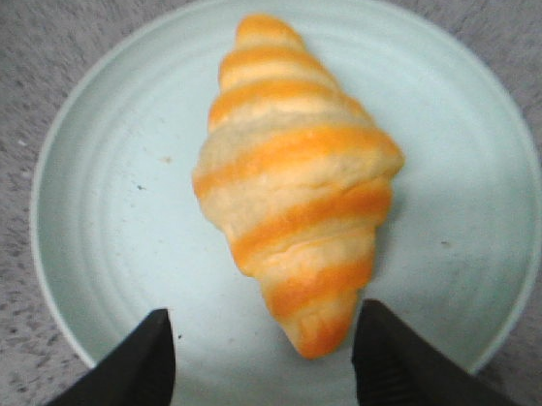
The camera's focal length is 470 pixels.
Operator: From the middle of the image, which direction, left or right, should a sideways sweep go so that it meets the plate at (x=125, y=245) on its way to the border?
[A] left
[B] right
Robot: [A]
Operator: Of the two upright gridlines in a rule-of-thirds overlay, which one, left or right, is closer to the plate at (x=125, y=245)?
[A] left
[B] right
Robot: [A]
